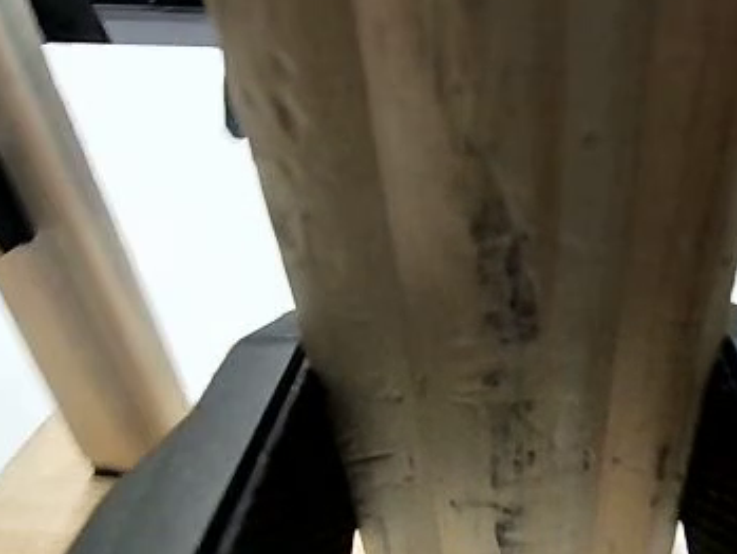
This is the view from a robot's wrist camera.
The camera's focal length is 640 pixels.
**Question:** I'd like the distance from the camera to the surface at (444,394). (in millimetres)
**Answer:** 66 millimetres

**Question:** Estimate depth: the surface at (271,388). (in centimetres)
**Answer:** 7.0 centimetres

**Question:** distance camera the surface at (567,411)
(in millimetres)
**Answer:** 63 millimetres

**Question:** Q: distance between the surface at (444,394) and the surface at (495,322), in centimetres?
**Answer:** 1.1 centimetres

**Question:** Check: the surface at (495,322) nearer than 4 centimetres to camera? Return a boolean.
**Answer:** false

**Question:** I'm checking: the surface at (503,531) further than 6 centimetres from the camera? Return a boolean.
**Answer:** true

